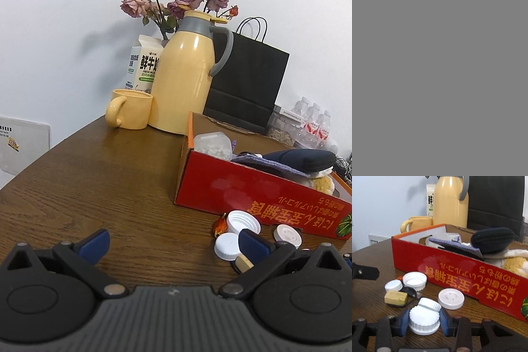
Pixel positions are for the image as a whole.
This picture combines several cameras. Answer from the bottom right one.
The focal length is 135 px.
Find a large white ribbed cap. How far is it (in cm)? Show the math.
Pixel: (424, 316)
Opposite edges: (424, 335), (424, 306)
Span in the image = 335 - 306 = 29 px
True span ≈ 3.0 cm
Depth = focal length × true span / span in the image = 135 × 3.0 / 29 = 14.0 cm
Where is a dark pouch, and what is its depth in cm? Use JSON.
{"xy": [493, 240], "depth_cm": 17.8}
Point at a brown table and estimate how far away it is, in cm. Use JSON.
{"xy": [360, 293], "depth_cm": 22.0}
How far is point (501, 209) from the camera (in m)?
0.430
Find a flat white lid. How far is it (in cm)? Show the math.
Pixel: (451, 298)
Opposite edges: (438, 297), (464, 300)
Span in the image = √((464 - 438)² + (300 - 297)²) = 26 px
True span ≈ 4.0 cm
Depth = focal length × true span / span in the image = 135 × 4.0 / 26 = 20.8 cm
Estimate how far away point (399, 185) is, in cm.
77.5
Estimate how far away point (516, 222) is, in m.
0.410
